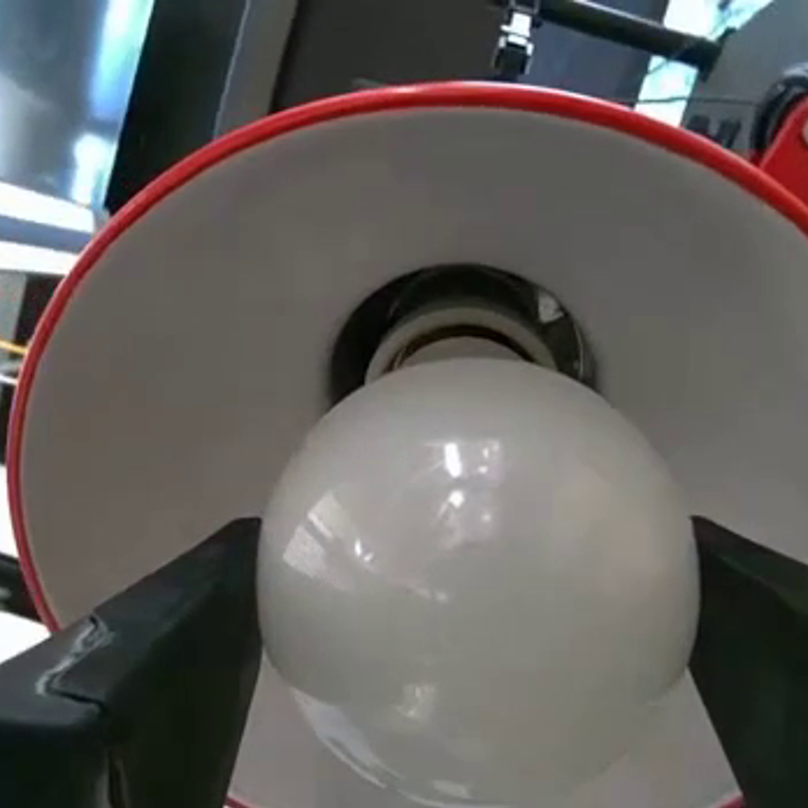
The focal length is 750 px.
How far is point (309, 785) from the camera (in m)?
0.133
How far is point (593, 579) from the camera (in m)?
0.086
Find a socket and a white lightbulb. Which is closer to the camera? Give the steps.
Socket: at (458, 333), depth ≈ 12.7 cm
White lightbulb: at (470, 570), depth ≈ 8.5 cm
Depths: 8.5 < 12.7
Answer: white lightbulb
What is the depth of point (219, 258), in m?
0.117
